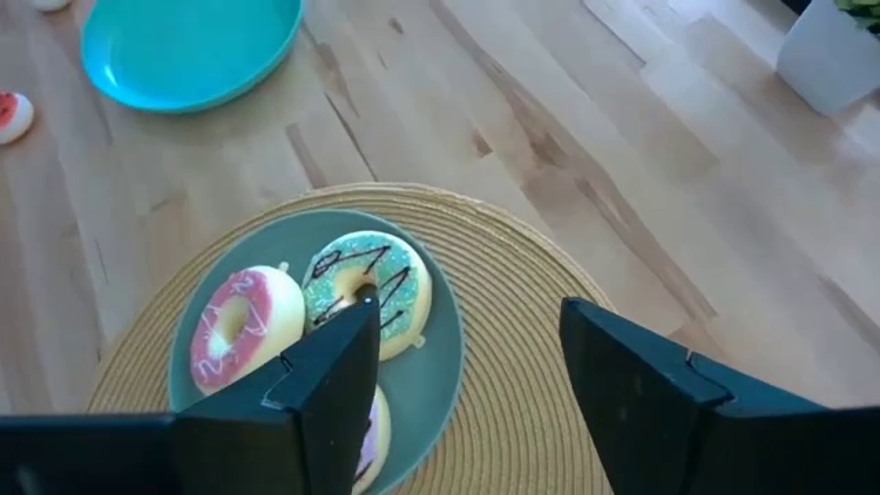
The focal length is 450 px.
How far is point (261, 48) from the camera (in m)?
0.387
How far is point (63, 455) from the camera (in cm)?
3.3
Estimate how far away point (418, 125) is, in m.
0.350
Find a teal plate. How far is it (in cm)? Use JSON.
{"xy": [420, 377], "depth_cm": 26.9}
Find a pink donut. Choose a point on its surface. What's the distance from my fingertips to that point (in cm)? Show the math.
Where the fingertips would meet: at (480, 324), depth: about 10.9 cm
Pink donut: at (252, 321), depth: about 24.6 cm
Forward = object depth - fingertip depth = 24.6 - 10.9 = 13.7 cm
Right of the fingertips: about -11.2 cm
Down from the fingertips: about 2.2 cm
Total distance = sqrt(forward^2 + right^2 + down^2) = sqrt(13.7^2 + (-11.2)^2 + 2.2^2) = 17.8 cm
